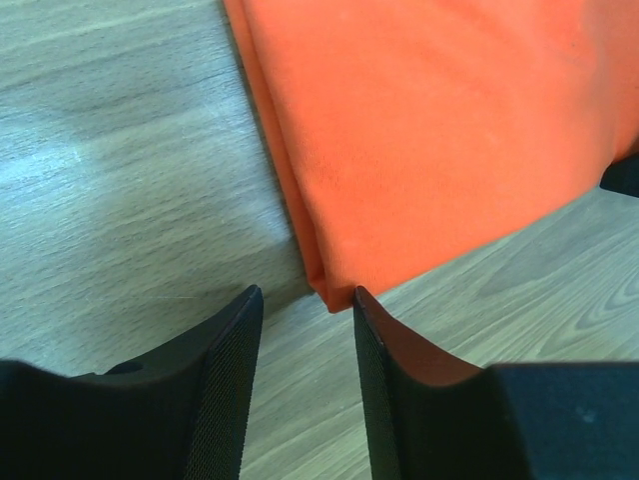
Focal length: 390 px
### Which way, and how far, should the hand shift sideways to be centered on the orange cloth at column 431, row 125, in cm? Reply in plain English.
Compared with the fingertips, the orange cloth at column 431, row 125 sits off to the side by 5.3 cm to the right.

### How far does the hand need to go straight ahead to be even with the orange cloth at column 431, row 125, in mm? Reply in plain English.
For the fingertips to be even with the orange cloth at column 431, row 125, the arm must advance 62 mm.

